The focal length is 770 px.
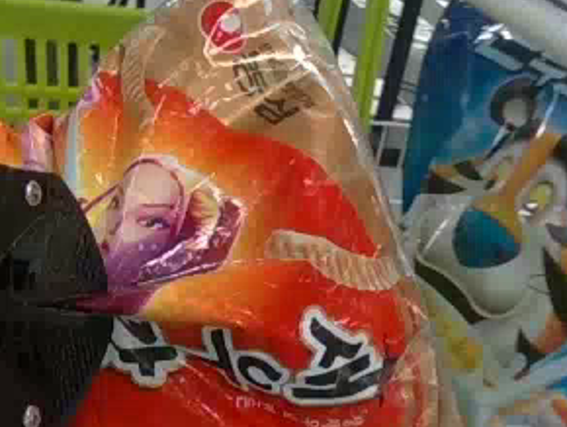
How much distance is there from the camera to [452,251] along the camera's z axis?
48.7 cm

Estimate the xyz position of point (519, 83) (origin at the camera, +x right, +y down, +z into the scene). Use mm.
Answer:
(148, -82, 482)

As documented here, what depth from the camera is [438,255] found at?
19.47 inches

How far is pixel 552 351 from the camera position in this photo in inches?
16.65

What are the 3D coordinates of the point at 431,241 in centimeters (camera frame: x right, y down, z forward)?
(9.7, 1.9, 50.3)

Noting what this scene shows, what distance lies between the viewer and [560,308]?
0.418 meters

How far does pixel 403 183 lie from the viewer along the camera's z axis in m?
0.562

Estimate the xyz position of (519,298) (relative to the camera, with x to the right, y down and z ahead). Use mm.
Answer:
(138, 50, 439)

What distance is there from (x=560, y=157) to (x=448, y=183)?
0.089 m

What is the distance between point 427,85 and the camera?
53.7 centimetres

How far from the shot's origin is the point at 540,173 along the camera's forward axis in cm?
45.1

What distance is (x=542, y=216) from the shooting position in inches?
17.41

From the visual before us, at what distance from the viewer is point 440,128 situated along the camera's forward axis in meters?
0.522
